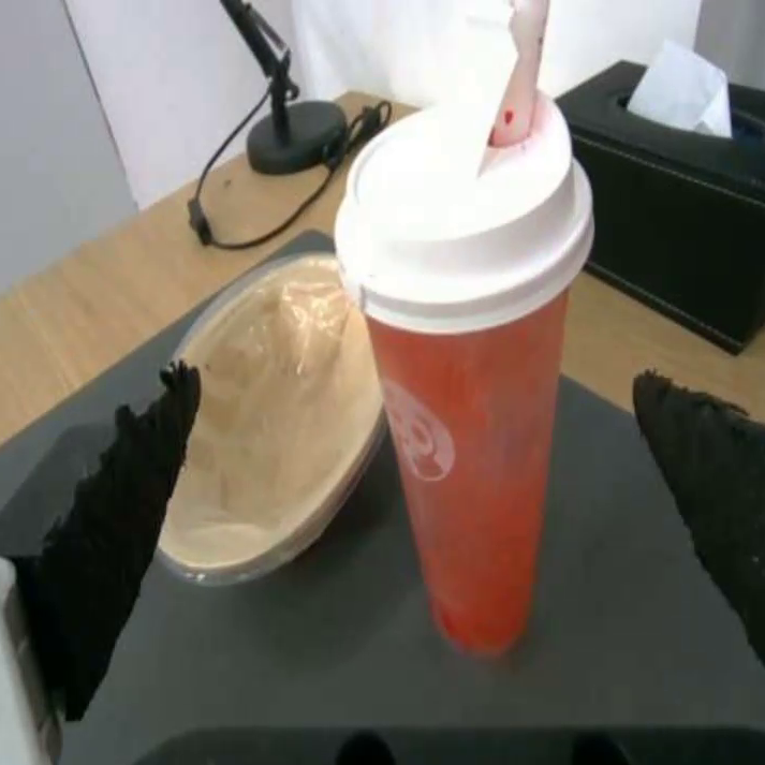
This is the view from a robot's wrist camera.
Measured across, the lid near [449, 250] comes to 83 mm.
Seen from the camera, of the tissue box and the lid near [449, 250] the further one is the tissue box.
